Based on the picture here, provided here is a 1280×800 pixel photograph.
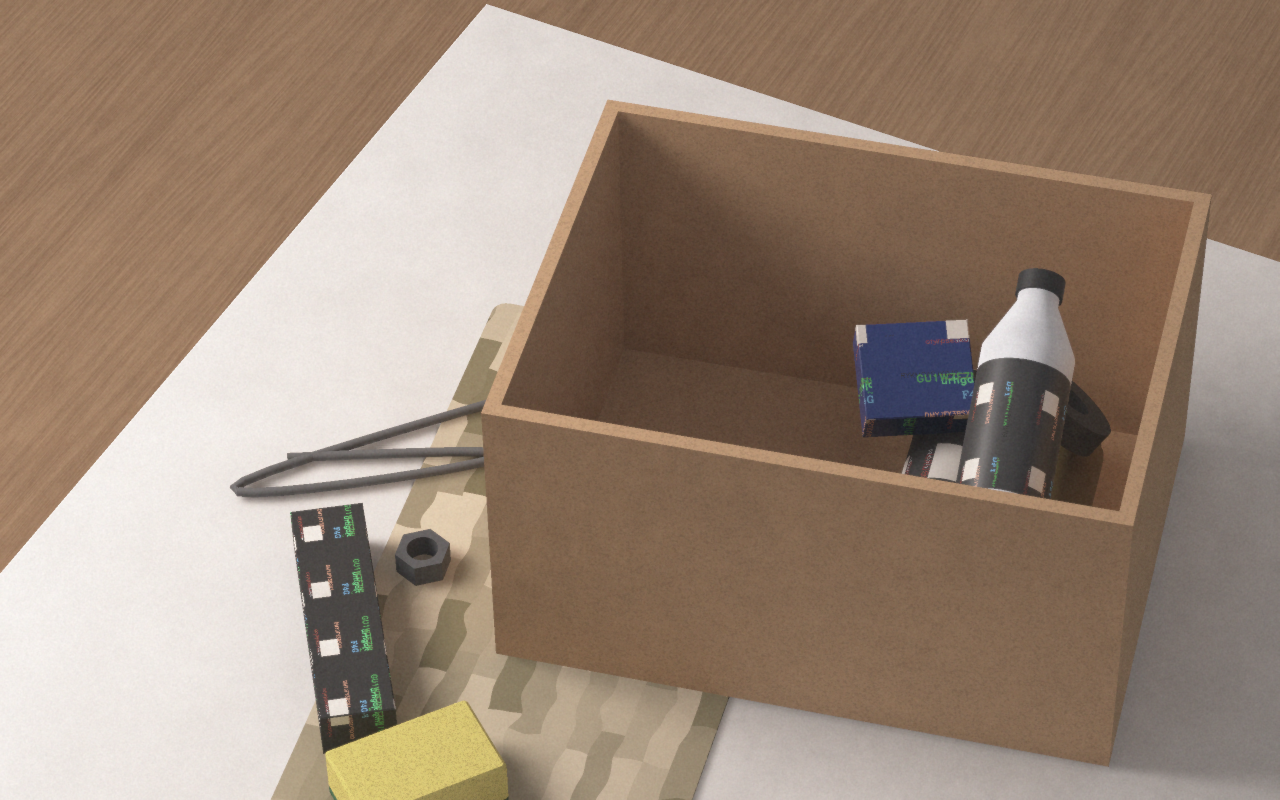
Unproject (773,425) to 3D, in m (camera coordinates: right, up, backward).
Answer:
(0.091, -0.017, -2.769)

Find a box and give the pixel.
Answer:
(342, 624)

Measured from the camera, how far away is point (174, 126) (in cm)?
420.6

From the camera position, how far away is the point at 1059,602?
2462 millimetres

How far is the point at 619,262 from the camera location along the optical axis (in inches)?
108.62

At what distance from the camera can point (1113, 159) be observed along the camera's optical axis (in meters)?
4.15

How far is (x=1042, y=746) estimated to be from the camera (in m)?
2.56

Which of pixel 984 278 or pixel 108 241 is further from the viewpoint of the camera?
pixel 108 241

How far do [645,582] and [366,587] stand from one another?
19.7cm

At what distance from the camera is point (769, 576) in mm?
2512

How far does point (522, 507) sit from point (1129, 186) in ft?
1.46

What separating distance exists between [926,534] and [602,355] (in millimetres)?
380

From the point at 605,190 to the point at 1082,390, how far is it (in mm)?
339

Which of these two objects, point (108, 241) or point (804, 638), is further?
point (108, 241)

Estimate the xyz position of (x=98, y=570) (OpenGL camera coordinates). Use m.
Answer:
(-0.358, -0.113, -2.691)

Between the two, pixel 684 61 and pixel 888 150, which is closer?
pixel 888 150

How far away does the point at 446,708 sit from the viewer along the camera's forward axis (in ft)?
8.36

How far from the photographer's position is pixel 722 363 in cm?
281.1
